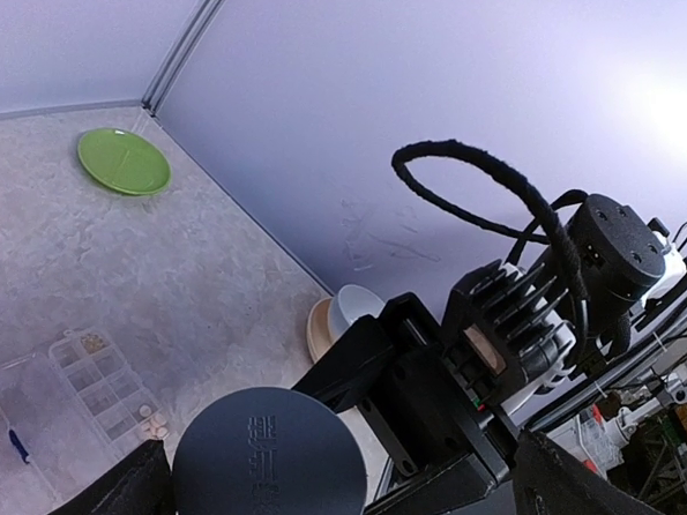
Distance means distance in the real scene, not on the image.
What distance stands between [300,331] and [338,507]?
0.48m

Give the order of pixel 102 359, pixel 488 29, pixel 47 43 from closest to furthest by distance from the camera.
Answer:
pixel 102 359, pixel 47 43, pixel 488 29

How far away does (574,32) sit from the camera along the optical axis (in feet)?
1.62

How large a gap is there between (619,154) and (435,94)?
313mm

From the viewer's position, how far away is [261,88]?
0.68 meters

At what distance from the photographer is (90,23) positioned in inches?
18.24

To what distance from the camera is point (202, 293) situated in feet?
1.58

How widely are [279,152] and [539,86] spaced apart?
0.46 meters

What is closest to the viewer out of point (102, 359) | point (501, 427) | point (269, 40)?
point (501, 427)

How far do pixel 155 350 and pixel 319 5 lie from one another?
0.59m

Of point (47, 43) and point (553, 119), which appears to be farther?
point (553, 119)

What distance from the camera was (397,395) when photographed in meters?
0.18

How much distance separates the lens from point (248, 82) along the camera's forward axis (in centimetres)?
68.5

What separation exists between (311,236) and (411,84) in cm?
32.1

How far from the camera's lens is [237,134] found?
0.72 meters

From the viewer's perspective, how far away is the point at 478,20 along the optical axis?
0.54 m

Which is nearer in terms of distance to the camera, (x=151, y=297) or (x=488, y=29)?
(x=151, y=297)

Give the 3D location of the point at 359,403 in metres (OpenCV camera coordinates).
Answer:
(0.008, 0.074, 0.199)

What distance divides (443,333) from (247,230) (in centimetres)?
54.1

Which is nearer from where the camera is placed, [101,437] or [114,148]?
[101,437]

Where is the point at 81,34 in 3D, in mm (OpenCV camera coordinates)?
(-395, -340, 464)

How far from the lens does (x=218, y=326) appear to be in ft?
1.53

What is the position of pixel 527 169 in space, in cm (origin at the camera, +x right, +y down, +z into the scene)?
(29.0, -14.0, 59.1)
